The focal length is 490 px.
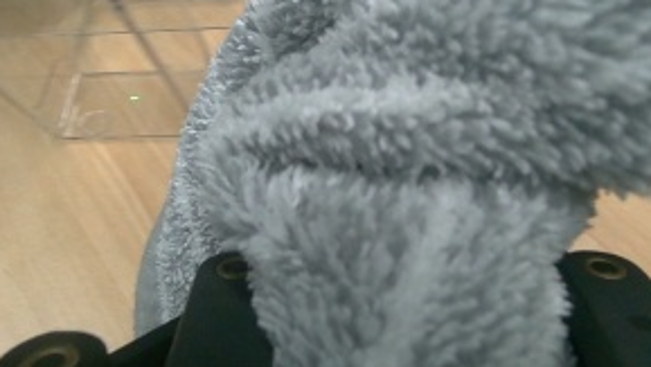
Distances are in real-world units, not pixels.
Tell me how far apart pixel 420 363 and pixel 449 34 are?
0.042 m

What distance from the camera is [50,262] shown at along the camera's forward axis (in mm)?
235

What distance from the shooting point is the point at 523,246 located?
0.063m

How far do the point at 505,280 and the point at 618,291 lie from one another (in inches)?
0.81

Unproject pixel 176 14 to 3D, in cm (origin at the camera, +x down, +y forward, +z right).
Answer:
(-10.2, 29.4, -8.9)

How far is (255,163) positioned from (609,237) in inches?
7.68

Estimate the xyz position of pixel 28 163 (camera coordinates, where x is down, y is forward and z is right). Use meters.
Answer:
(-0.011, 0.259, -0.154)

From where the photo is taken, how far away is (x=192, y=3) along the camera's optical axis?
0.297 m

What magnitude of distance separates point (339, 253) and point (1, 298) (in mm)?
225

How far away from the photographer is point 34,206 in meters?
0.248

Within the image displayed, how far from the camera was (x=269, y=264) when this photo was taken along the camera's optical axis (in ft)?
0.236

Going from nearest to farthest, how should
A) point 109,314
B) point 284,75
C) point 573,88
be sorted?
point 573,88
point 284,75
point 109,314

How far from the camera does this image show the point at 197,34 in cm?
28.5

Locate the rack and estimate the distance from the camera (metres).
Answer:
(95, 1), 0.305 metres

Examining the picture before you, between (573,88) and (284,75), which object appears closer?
(573,88)

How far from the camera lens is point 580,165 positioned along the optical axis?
59mm

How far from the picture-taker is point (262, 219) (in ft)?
0.246

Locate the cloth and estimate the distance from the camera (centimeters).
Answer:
[489, 93], 6.1 centimeters

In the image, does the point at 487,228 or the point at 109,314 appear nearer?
the point at 487,228
